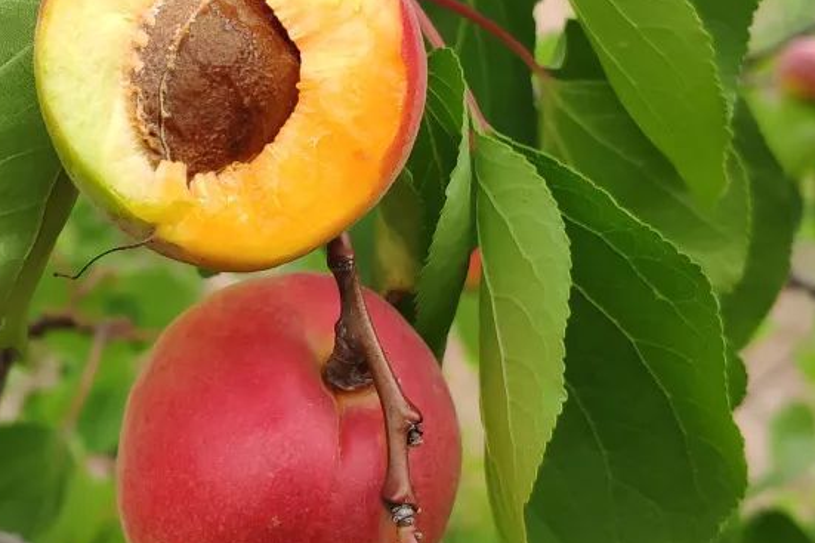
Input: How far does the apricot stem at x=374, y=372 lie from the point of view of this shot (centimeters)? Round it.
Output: 23
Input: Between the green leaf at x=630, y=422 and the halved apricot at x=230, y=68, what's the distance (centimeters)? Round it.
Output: 8
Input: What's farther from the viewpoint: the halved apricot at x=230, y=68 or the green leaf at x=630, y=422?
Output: green leaf
